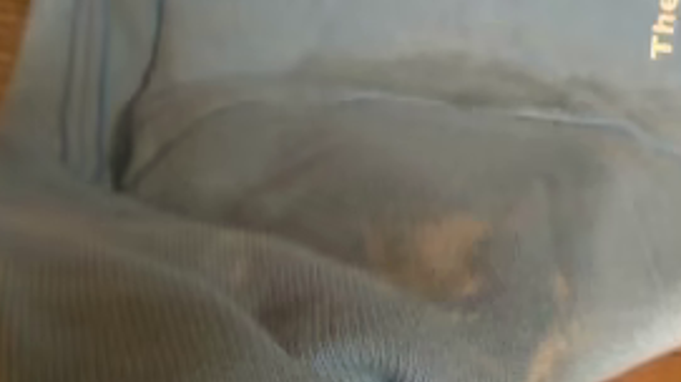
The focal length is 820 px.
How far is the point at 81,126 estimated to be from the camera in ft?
0.749

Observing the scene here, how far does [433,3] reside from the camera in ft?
0.773

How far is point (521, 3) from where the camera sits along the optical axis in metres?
0.239

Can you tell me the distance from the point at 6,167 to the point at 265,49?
7.4cm

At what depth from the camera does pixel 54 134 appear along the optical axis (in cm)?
22.6

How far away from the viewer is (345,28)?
0.235 m

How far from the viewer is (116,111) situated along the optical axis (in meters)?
0.232

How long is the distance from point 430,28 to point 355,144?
4.1 centimetres

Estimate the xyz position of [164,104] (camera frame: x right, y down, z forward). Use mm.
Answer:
(-48, -24, 232)

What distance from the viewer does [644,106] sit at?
0.251 metres

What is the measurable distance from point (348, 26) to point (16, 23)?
0.292 ft

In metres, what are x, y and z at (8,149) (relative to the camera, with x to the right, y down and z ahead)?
(-0.086, -0.011, 0.225)

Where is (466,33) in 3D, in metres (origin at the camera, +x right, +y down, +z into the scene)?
(0.038, -0.047, 0.239)

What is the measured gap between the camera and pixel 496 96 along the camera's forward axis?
0.245 meters

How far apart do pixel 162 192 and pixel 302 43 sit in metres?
0.057

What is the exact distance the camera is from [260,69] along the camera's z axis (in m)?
0.234
